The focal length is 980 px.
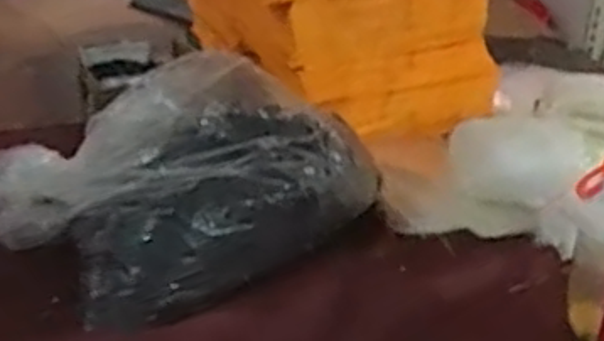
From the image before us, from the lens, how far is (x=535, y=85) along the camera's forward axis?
1.28 metres

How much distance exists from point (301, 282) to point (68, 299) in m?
0.21

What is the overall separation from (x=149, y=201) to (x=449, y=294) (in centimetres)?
30.0

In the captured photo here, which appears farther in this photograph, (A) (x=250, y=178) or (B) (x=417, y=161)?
(B) (x=417, y=161)

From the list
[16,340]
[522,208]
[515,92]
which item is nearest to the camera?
[16,340]

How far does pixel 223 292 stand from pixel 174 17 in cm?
69.2

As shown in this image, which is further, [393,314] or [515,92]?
[515,92]

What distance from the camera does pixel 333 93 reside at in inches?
45.67

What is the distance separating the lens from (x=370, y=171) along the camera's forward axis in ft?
3.40

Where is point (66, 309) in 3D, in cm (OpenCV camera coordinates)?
(-20.5, 12.1, 86.4)

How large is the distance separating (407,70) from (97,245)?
0.48 m

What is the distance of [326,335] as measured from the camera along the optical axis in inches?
34.03

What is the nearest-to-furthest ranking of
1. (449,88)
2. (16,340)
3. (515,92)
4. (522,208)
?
1. (16,340)
2. (522,208)
3. (449,88)
4. (515,92)

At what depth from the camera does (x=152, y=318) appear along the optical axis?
86.6 cm

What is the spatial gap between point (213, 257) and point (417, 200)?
0.967ft

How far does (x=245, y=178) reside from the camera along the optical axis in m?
0.87

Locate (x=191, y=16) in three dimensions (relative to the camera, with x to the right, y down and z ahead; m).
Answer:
(-0.163, -0.228, 1.445)

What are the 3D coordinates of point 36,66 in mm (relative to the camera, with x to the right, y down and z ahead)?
(-352, -138, 1301)

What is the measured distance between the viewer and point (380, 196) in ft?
3.48

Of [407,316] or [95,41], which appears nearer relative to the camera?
[407,316]

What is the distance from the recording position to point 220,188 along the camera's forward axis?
0.87 m

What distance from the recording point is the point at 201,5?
4.812 feet

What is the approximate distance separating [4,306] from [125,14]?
729mm
